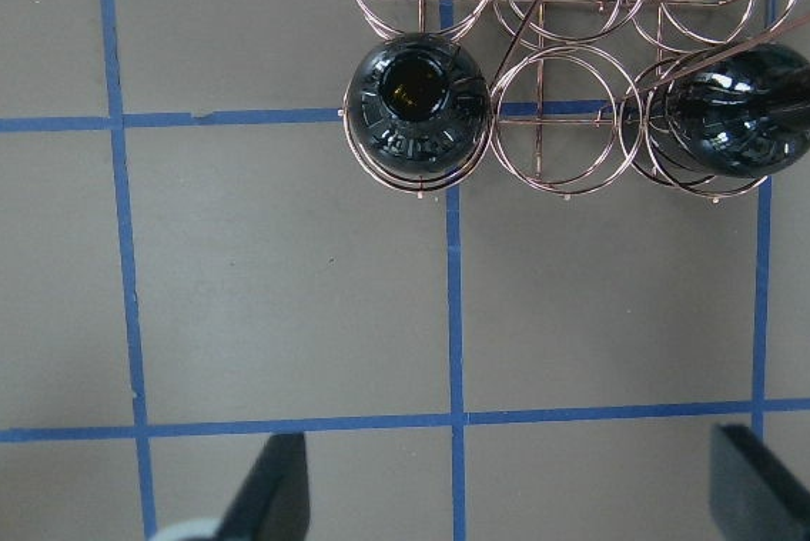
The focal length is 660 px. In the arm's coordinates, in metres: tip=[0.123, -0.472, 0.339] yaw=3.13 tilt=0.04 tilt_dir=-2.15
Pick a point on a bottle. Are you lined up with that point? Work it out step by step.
Bottle: pixel (418, 97)
Spot straight below the gripper: (464, 247)
Offset right in the picture ≈ -0.022 m
Offset up in the picture ≈ 0.090 m
Picture right, in the arm's axes = (cos(yaw), sin(yaw)) = (cos(3.13), sin(3.13)) = (-1.000, 0.012)
Picture up, in the arm's axes = (-sin(yaw), cos(yaw)) = (-0.012, -1.000)
Move = offset right * picture right + offset up * picture up = -0.022 * (-1.000, 0.012) + 0.090 * (-0.012, -1.000) = (0.021, -0.090) m
Target = tip + move = (0.123, -0.472) + (0.021, -0.090) = (0.144, -0.562) m
Distance to move = sqrt(0.021^2 + (-0.090)^2) = 0.092 m
Lined up (within 0.02 m)? 0.092 >= 0.02, so no
